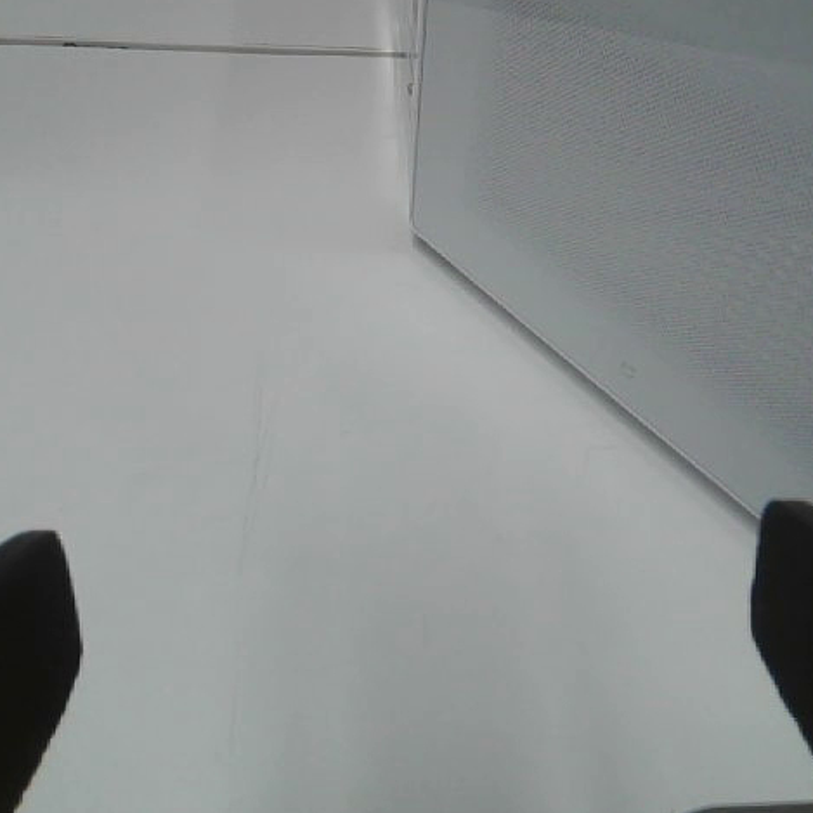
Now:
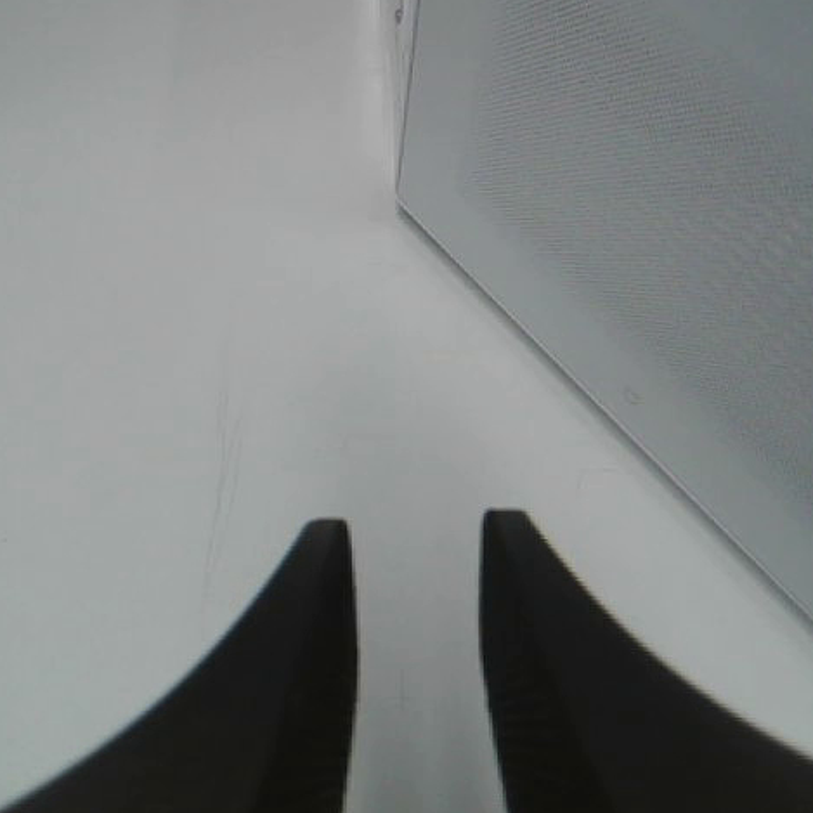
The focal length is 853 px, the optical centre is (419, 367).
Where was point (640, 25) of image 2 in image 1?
[606, 20]
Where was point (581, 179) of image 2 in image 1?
[569, 170]
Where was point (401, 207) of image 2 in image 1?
[416, 235]
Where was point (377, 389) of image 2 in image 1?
[394, 384]
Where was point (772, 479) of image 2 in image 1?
[759, 430]
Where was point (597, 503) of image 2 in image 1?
[602, 479]
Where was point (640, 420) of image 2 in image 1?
[638, 400]
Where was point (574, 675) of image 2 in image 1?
on the gripper
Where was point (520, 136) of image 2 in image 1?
[515, 142]
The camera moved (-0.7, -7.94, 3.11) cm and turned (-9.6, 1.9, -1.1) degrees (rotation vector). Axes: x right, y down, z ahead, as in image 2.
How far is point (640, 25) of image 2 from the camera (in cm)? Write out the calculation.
Match in image 1: (606, 20)
Lens distortion: small
Without the rotation = (606, 20) rotated by (9.6, -1.9, 1.1) degrees = (600, -153)
Disparity in y = -153 - 25 = -178 px
Pixels from centre = -153 - 367 = -520 px
Depth = (focal length × move down - pixels from centre × move ahead) / disparity = (853 × (-7.94) - (-520) × 3.11) / (-178) = (-6772.82 - (-1617.2)) / (-178) = -5155.62 / (-178) = 29.0 cm
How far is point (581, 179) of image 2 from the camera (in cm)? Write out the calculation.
Match in image 1: (569, 170)
Lens distortion: small
Without the rotation = (569, 170) rotated by (9.6, -1.9, 1.1) degrees = (553, 16)
Disparity in y = 16 - 179 = -163 px
Pixels from centre = 16 - 367 = -351 px
Depth = (focal length × move down - pixels from centre × move ahead) / disparity = (853 × (-7.94) - (-351) × 3.11) / (-163) = (-6772.82 - (-1091.61)) / (-163) = -5681.21 / (-163) = 34.9 cm
